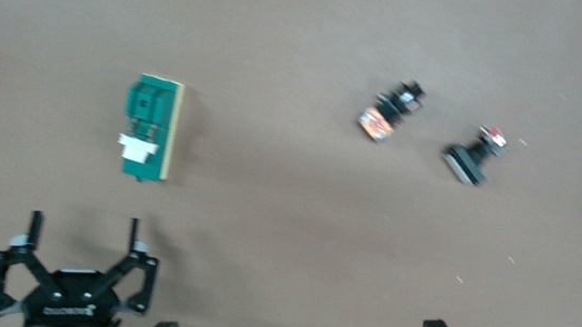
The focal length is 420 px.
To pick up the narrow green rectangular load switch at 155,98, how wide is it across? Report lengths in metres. About 0.051 m
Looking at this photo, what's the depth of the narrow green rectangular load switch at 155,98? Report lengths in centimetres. About 45.7 cm
